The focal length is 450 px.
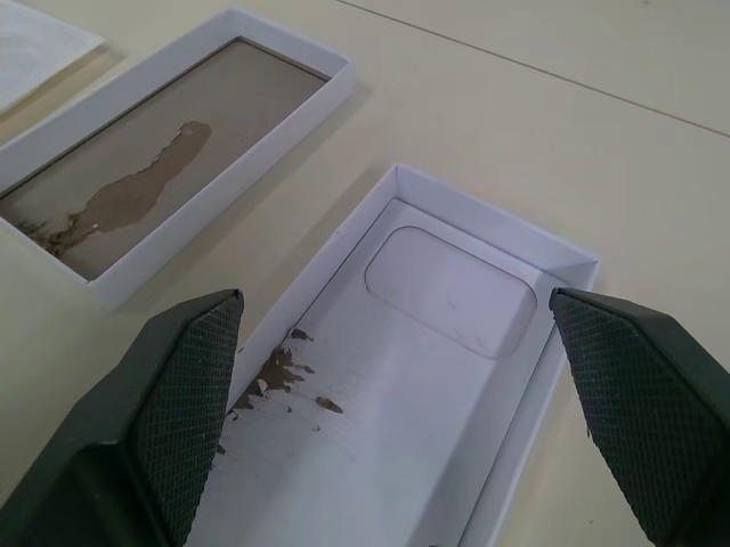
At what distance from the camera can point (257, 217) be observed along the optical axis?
0.714 ft

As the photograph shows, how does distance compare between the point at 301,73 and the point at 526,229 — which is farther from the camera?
the point at 301,73

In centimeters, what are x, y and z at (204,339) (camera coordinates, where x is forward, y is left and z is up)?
(7.7, 2.6, -1.1)

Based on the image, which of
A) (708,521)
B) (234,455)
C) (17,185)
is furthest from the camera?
(17,185)

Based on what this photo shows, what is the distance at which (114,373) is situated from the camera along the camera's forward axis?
0.07 metres

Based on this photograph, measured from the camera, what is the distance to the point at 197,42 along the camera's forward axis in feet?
0.89

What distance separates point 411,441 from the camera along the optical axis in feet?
0.55

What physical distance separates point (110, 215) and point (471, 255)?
173mm

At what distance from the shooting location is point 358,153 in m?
0.24

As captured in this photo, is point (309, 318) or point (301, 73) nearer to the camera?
point (309, 318)

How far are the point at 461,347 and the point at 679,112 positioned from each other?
0.21 m

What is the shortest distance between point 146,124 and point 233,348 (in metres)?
0.20

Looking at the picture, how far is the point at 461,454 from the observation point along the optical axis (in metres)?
0.16

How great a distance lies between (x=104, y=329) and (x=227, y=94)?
15.5cm

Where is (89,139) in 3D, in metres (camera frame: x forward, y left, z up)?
(0.241, 0.146, 0.072)

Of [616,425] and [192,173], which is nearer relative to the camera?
[616,425]

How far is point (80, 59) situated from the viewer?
0.906ft

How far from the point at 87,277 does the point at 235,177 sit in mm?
79

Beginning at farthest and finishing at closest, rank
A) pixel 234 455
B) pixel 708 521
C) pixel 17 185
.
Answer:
pixel 17 185
pixel 234 455
pixel 708 521

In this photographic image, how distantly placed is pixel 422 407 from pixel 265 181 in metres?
0.14

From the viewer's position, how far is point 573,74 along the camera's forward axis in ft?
0.93

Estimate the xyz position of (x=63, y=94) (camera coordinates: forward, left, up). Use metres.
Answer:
(0.259, 0.172, 0.105)

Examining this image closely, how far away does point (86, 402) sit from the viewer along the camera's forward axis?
6.2cm
